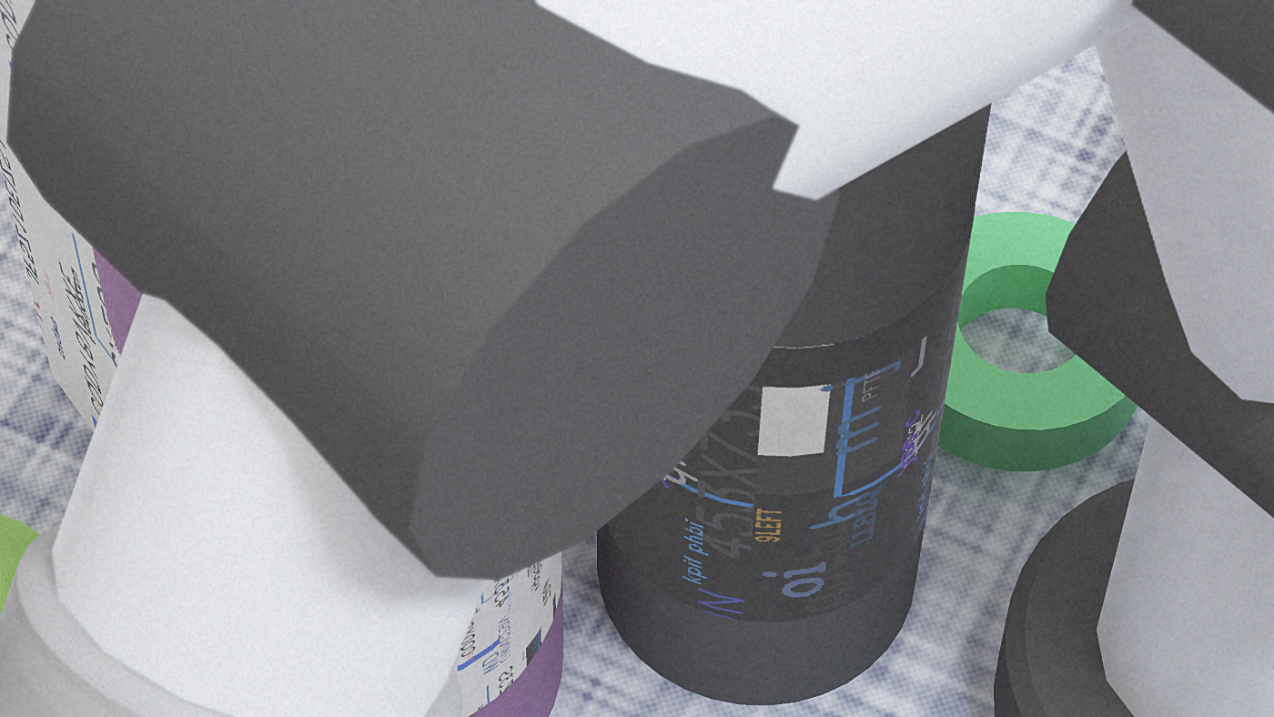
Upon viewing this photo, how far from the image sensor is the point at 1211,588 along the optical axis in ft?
2.234

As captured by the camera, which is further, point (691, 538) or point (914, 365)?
point (691, 538)

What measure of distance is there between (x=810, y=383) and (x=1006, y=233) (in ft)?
0.586

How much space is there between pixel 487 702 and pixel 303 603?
0.305 m

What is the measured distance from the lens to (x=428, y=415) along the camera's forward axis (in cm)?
39.6

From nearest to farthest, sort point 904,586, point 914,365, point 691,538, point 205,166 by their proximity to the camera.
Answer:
point 205,166
point 914,365
point 691,538
point 904,586

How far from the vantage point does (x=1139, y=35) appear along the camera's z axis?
0.467 metres

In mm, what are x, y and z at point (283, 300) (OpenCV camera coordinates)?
(-43, -7, 407)

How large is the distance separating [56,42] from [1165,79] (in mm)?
158

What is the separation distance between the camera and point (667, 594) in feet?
2.460

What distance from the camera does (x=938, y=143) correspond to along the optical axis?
2.051 feet

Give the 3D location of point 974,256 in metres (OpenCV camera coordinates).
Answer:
(0.083, -0.025, 0.827)

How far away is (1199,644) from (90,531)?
321mm

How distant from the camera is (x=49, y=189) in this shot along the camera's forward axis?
441 millimetres

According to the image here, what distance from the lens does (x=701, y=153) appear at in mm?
400

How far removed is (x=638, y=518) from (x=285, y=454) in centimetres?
31.4

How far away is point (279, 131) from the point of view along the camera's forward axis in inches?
15.93

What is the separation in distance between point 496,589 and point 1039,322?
0.200m

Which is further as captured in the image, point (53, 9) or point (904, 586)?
point (904, 586)

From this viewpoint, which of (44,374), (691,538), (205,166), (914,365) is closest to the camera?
(205,166)

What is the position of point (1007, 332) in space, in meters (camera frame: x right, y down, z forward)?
(0.092, -0.006, 0.837)

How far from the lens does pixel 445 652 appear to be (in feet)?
1.480

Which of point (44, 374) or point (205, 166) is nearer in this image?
point (205, 166)
